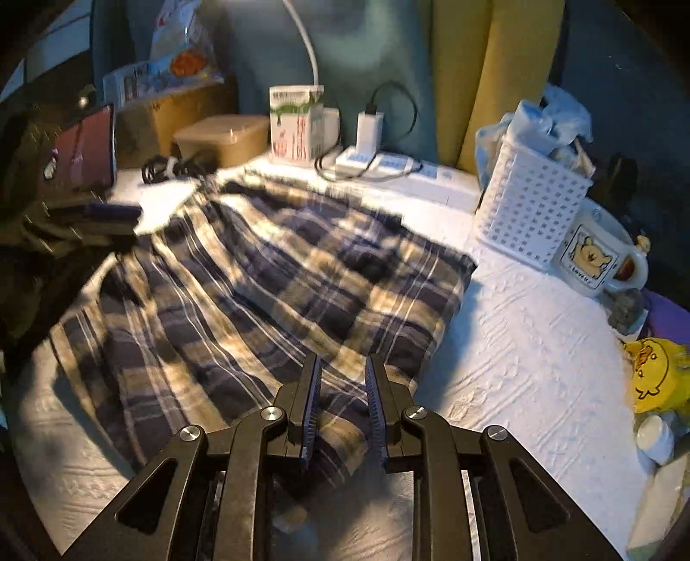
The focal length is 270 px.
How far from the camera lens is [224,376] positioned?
0.11 metres

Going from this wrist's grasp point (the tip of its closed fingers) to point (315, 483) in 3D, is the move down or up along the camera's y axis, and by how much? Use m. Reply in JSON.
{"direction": "down", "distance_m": 0.039}

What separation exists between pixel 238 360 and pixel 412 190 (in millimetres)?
270

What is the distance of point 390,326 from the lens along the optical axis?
14.3 centimetres

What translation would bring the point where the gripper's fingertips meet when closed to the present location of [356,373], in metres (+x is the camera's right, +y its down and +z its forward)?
(0.006, 0.003, 0.004)

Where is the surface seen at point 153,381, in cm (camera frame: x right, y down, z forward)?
(-9.3, 4.2, 10.2)

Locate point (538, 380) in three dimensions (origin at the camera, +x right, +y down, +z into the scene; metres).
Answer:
(0.144, 0.062, 0.149)

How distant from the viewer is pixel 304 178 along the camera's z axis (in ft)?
1.04

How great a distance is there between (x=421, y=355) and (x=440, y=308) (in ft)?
0.11

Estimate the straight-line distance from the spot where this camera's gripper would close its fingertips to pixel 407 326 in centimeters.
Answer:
4.3

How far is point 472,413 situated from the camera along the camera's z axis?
139mm

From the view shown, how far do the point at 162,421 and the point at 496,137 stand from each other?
326 mm

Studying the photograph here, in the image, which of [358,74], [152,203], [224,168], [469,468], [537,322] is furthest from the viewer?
[224,168]

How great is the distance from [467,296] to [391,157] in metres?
0.22

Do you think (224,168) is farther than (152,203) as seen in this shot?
Yes

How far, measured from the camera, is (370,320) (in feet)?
0.48

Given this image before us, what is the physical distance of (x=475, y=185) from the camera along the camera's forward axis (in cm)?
28.5

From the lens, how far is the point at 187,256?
0.17m

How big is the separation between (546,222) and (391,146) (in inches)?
8.85

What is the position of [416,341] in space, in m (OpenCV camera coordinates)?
(0.040, 0.025, 0.139)

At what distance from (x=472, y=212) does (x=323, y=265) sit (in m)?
0.23

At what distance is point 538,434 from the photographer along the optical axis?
12.3 centimetres

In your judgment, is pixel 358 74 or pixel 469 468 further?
pixel 358 74

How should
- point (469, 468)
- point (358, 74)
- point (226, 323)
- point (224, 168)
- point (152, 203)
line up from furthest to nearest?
point (224, 168) > point (152, 203) > point (358, 74) > point (226, 323) > point (469, 468)

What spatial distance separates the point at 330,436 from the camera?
100 millimetres

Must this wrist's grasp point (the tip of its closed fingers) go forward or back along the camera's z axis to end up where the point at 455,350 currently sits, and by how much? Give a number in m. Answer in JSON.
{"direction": "forward", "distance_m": 0.039}

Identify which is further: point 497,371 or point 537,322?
point 537,322
